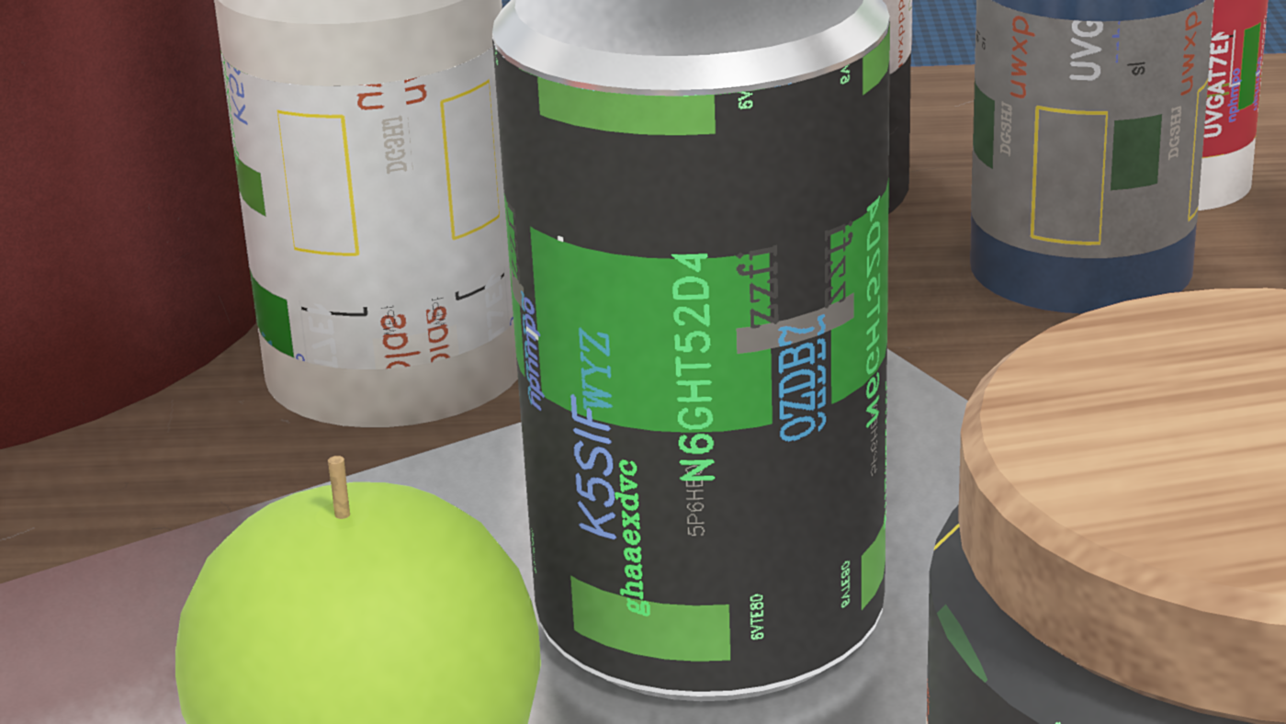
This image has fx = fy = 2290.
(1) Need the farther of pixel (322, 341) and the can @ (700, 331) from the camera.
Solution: pixel (322, 341)
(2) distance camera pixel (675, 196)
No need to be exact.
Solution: 36 centimeters
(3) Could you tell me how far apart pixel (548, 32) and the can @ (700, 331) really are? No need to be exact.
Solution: 5 centimeters
